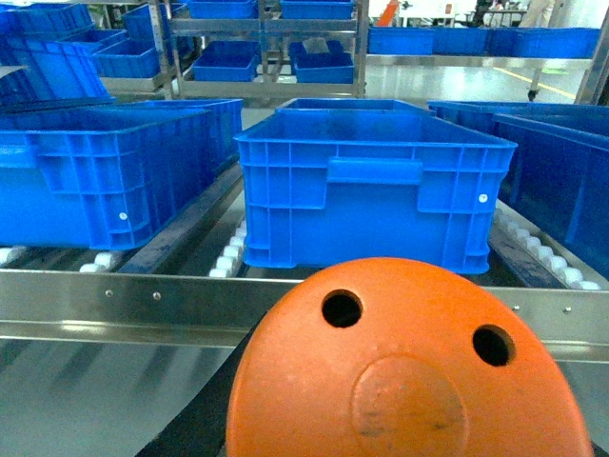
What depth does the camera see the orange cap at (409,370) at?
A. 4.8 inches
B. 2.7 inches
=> B
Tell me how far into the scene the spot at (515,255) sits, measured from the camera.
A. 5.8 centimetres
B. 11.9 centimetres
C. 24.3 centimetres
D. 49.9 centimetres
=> D
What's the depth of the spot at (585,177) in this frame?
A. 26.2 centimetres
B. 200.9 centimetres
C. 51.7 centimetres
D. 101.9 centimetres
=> C
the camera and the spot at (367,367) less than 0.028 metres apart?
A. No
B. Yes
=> A
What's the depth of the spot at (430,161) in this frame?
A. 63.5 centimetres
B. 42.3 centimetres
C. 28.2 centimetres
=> B
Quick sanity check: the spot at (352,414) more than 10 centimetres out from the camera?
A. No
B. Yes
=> A
